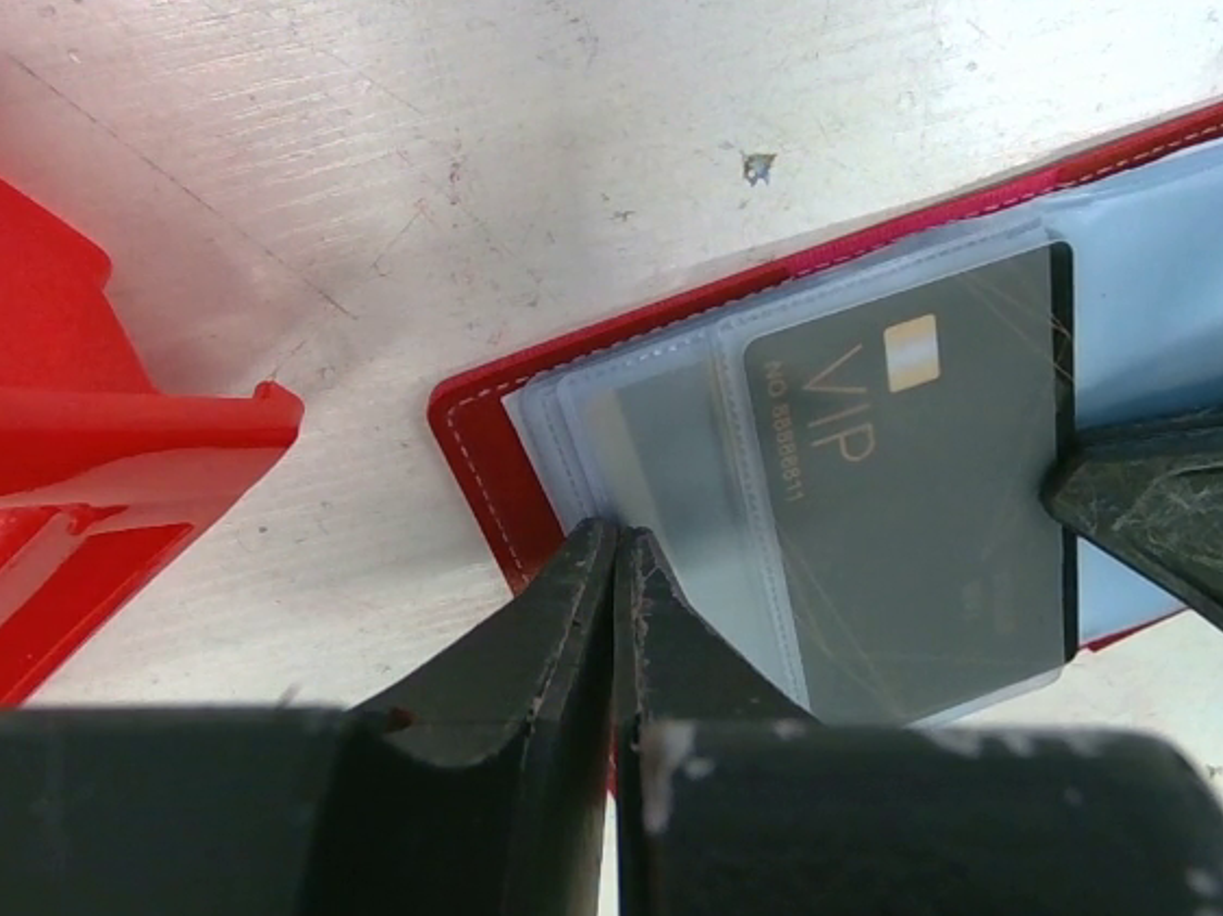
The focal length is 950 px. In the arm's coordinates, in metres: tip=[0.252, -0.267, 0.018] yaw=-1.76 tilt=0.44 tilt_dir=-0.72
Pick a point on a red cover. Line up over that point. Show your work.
Red cover: pixel (482, 486)
Going straight down, the gripper lands at: (603, 506)
Offset right in the image: about -0.020 m
Offset up in the image: about 0.007 m
Image right, in the arm's axes = (cos(yaw), sin(yaw)) = (cos(-1.76), sin(-1.76)) = (-0.188, -0.982)
Image up, in the arm's axes = (-sin(yaw), cos(yaw)) = (0.982, -0.188)
Move = offset right * image right + offset up * image up = -0.020 * (-0.188, -0.982) + 0.007 * (0.982, -0.188) = (0.011, 0.018) m
Goal = tip + move = (0.252, -0.267) + (0.011, 0.018) = (0.263, -0.249) m
Length of the move = sqrt(0.011^2 + 0.018^2) = 0.021 m
Lined up to begin with (within 0.02 m)? 0.021 >= 0.02, so no
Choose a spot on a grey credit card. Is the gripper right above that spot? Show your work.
Grey credit card: pixel (917, 501)
Going straight down, the gripper lands at: (603, 506)
Offset right in the image: about 0.052 m
Offset up in the image: about 0.000 m
Image right, in the arm's axes = (cos(yaw), sin(yaw)) = (cos(-1.76), sin(-1.76)) = (-0.188, -0.982)
Image up, in the arm's axes = (-sin(yaw), cos(yaw)) = (0.982, -0.188)
Move = offset right * image right + offset up * image up = 0.052 * (-0.188, -0.982) + 0.000 * (0.982, -0.188) = (-0.010, -0.051) m
Goal = tip + move = (0.252, -0.267) + (-0.010, -0.051) = (0.242, -0.318) m
Length of the move = sqrt((-0.010)^2 + (-0.051)^2) = 0.052 m
Lined up (within 0.02 m)? 0.052 >= 0.02, so no
